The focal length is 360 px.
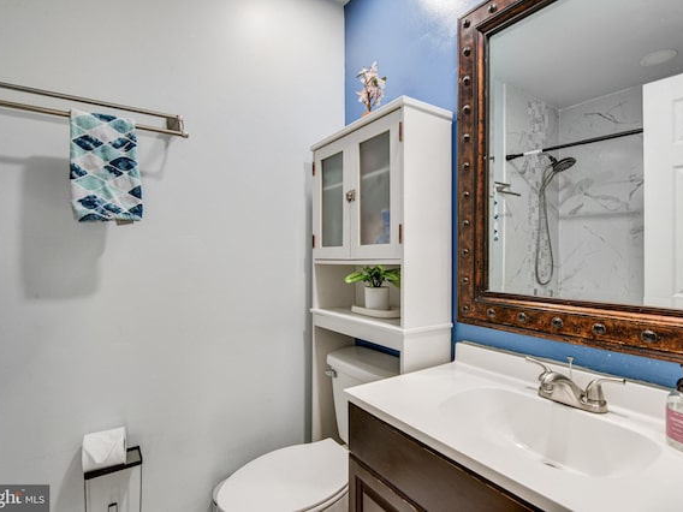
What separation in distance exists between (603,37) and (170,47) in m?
1.46

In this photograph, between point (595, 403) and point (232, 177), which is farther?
point (232, 177)

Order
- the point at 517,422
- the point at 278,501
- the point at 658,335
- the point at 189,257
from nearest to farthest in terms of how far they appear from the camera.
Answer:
the point at 658,335 → the point at 517,422 → the point at 278,501 → the point at 189,257

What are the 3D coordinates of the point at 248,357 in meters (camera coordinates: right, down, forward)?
(-0.40, 0.44, 1.58)

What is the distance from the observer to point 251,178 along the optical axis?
5.21 ft

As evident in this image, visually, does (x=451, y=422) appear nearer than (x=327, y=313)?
Yes

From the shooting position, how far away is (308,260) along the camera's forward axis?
1.73 metres

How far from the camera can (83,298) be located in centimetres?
128

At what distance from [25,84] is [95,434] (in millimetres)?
1188

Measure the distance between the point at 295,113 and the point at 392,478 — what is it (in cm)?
150

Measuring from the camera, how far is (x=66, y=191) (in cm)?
126

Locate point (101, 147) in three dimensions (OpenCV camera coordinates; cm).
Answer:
(-78, -36, 120)

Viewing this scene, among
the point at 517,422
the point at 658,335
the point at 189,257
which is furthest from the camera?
the point at 189,257

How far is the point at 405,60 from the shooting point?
147cm

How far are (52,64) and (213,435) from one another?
1.47 metres

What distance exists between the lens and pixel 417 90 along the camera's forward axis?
4.62 feet

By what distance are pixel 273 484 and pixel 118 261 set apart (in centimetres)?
97

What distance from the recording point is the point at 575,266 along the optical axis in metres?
0.94

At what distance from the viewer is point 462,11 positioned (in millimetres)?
1228

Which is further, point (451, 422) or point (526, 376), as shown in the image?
point (526, 376)

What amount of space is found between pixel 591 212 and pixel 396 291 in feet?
2.54

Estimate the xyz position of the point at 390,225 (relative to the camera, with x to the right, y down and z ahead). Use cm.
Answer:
(17, -10, 122)

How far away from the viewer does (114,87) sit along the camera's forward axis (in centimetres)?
133
